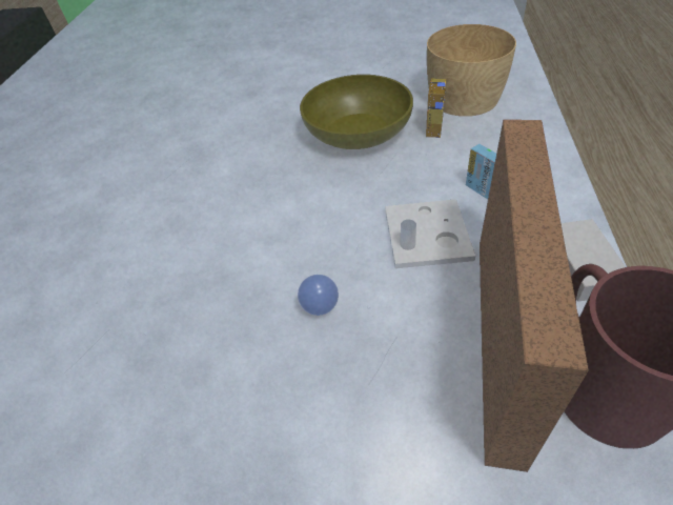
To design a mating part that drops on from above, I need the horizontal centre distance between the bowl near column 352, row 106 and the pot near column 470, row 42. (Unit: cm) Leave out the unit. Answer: 19
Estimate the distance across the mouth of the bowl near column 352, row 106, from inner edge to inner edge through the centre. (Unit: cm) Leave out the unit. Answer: 16
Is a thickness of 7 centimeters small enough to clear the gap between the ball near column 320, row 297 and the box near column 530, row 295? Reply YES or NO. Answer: YES.
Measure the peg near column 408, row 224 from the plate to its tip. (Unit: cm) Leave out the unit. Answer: 3
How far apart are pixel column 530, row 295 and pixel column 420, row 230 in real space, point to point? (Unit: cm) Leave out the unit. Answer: 27
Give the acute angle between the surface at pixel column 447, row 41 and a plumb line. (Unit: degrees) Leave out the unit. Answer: 3
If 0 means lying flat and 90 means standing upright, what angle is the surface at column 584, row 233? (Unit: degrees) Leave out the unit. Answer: 0
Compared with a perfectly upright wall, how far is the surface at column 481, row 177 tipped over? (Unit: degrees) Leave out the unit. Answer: 0
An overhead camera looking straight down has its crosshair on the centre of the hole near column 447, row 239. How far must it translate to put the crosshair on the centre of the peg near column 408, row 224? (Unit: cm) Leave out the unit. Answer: 5
